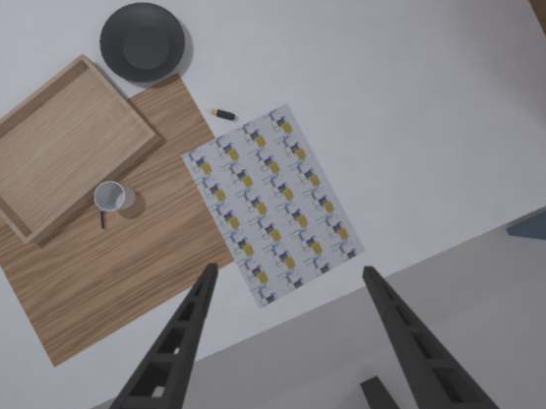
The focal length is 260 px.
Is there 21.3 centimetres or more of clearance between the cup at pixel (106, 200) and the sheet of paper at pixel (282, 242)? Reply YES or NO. NO
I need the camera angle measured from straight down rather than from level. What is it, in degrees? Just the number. 3
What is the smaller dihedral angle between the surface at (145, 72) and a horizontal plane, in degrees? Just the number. 25
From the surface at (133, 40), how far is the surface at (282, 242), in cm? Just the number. 44.4
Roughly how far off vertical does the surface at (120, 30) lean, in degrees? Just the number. 62
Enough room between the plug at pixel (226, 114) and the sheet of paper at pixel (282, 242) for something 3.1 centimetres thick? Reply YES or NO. NO
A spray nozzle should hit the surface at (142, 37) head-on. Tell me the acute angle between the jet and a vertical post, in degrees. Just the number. 0
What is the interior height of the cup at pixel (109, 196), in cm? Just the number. 3.8
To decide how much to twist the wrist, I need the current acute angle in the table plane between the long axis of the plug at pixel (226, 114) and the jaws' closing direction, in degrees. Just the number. 14
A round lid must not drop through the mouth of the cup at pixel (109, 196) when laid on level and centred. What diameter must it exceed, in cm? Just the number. 4.4
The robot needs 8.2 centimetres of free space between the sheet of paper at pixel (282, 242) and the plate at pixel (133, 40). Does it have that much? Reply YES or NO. YES
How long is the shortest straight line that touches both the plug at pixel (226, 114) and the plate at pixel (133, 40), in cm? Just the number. 8.9
